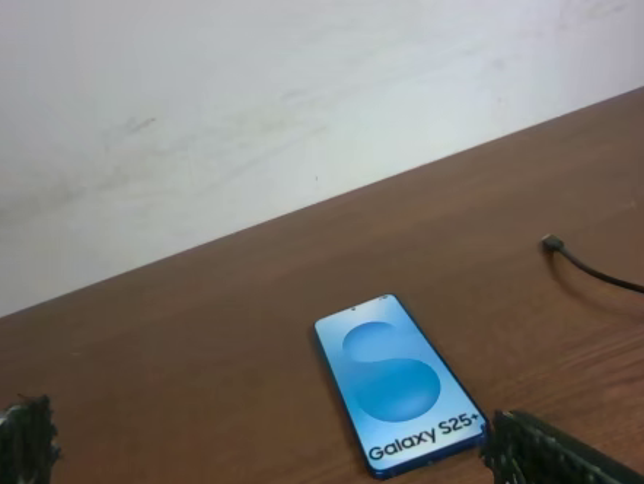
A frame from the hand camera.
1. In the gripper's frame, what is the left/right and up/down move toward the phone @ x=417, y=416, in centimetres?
It's 8.6 cm right and 14.4 cm down in the gripper's frame.
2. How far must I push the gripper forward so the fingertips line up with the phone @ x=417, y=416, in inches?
Around 6.1 in forward.
